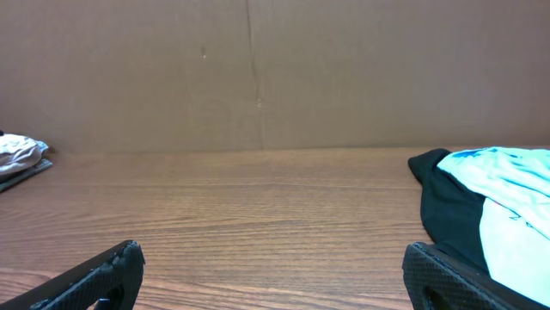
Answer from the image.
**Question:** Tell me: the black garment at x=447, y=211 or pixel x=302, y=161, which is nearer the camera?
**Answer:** The closer one is the black garment at x=447, y=211.

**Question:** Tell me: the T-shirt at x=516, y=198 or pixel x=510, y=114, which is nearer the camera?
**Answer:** The closer one is the T-shirt at x=516, y=198.

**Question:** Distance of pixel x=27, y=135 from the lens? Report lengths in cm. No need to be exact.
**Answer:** That's 73 cm.

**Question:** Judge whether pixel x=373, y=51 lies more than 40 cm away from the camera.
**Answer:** yes

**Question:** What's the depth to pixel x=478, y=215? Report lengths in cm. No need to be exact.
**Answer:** 36 cm from the camera.

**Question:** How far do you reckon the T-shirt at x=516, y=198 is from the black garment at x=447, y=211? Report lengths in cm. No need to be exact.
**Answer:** ~9 cm

